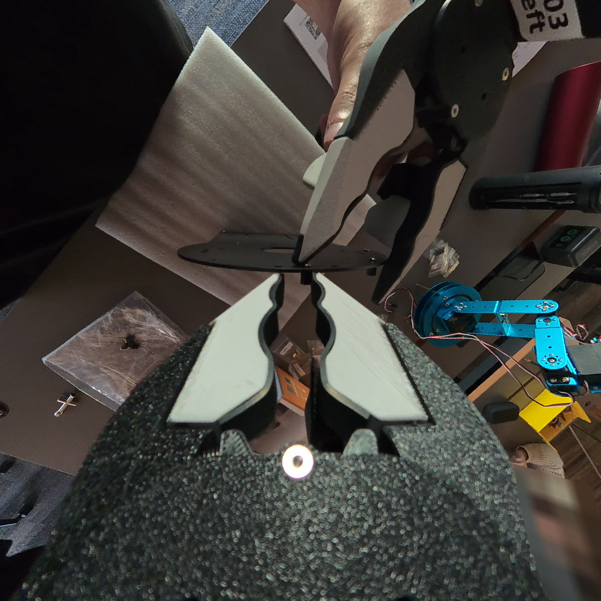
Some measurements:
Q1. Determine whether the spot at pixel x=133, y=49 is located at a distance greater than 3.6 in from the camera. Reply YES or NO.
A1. YES

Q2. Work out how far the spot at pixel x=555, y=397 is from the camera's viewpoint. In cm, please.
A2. Close to 116.4 cm.

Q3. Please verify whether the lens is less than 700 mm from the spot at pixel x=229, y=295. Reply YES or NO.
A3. YES

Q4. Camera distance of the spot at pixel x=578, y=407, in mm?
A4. 1168 mm.

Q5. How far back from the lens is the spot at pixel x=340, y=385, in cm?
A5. Roughly 7.2 cm.

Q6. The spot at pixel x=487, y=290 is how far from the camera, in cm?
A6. It's roughly 55.1 cm from the lens.

